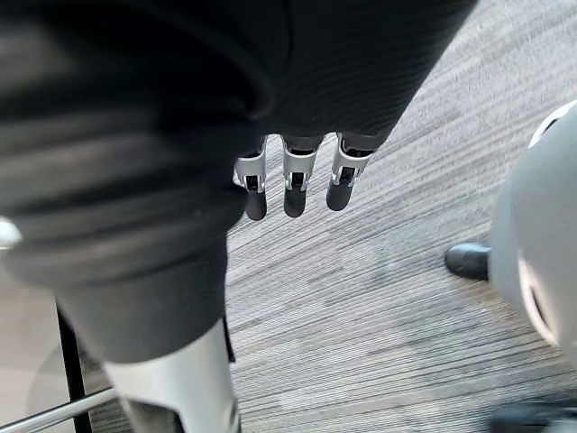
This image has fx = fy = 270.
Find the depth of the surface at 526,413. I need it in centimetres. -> Maybe 43.1 centimetres.
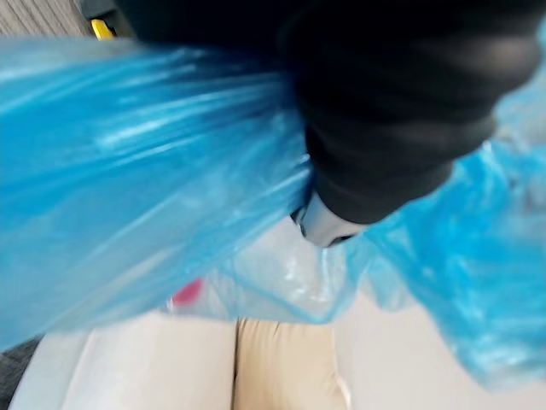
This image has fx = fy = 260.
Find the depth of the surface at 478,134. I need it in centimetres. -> Maybe 6.0 centimetres.
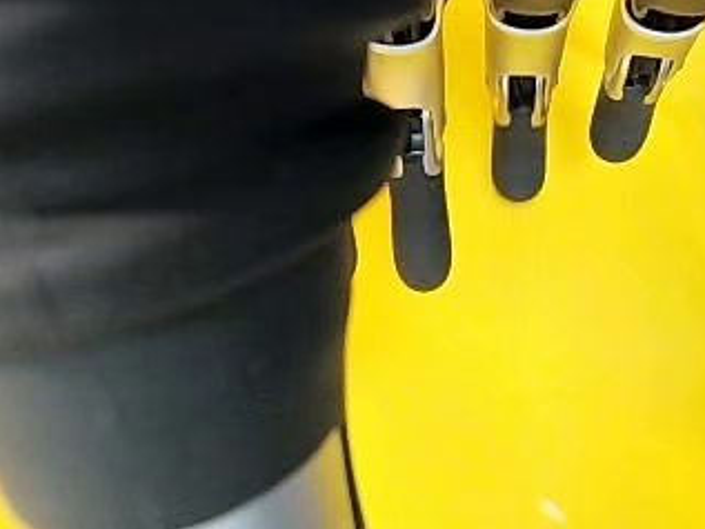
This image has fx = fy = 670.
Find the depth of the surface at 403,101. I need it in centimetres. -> Maybe 13.5 centimetres.
